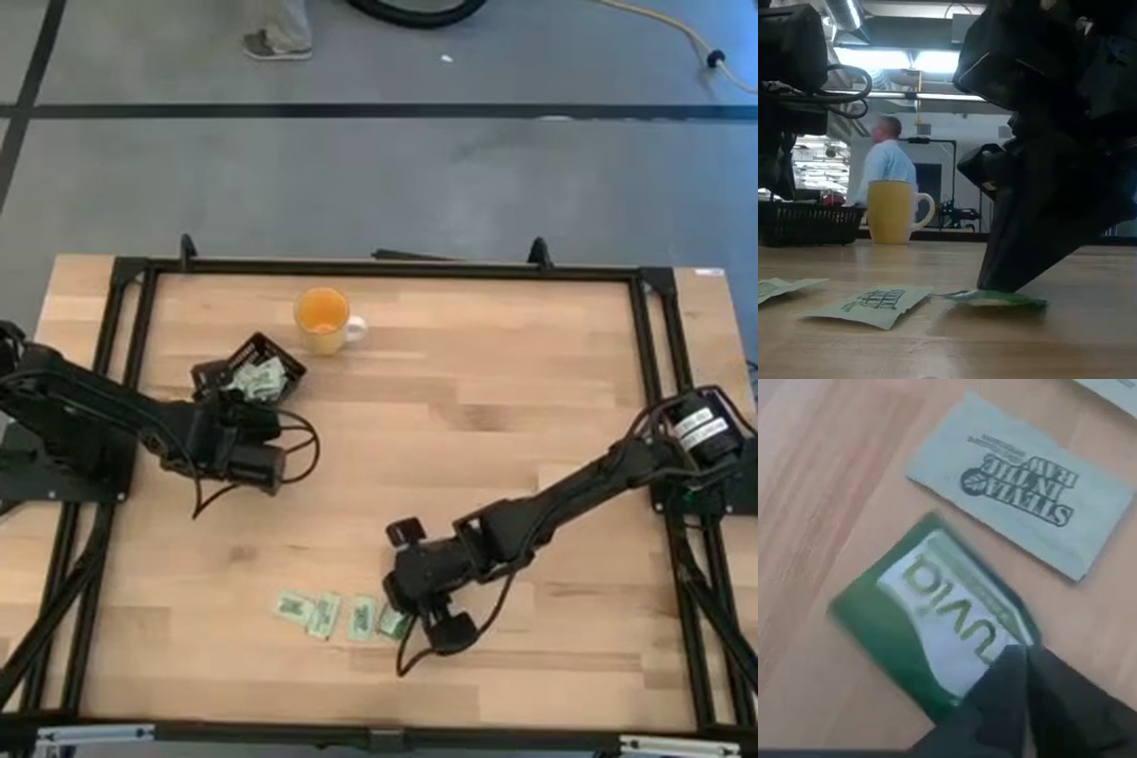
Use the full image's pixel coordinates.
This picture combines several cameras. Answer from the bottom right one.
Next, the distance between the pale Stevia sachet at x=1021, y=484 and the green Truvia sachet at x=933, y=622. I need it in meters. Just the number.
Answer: 0.045
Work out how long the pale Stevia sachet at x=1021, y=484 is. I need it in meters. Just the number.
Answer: 0.059
